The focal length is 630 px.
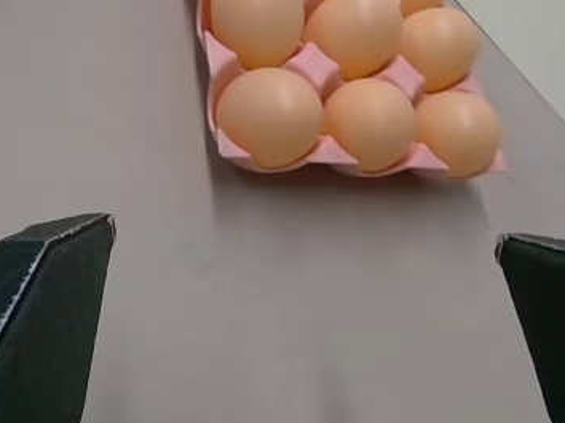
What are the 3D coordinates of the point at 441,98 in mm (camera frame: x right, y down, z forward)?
(69, -49, 275)

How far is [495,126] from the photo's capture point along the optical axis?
0.269m

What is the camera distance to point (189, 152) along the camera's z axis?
25.5 centimetres

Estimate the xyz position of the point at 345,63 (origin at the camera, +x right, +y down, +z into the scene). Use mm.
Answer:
(27, -64, 272)

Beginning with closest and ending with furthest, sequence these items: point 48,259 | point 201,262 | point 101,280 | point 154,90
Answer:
point 48,259, point 101,280, point 201,262, point 154,90

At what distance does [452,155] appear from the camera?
0.863 feet

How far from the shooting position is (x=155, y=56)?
11.04 inches

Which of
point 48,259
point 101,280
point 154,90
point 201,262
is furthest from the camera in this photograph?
point 154,90

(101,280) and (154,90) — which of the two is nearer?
(101,280)

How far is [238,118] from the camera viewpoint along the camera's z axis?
231 millimetres

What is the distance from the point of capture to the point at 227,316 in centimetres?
21.5

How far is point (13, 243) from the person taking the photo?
0.074m

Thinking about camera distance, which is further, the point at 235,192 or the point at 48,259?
the point at 235,192

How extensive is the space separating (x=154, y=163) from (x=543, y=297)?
7.03 inches

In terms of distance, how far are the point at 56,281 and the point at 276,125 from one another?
16.0 cm

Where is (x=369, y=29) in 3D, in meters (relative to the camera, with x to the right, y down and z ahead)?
(0.037, -0.078, 0.271)

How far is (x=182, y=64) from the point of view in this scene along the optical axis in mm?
284

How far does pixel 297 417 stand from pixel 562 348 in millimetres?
130

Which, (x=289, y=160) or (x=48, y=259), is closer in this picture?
(x=48, y=259)

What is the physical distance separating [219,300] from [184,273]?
15 mm

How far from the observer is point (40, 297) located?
69 millimetres

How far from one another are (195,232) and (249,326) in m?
0.041
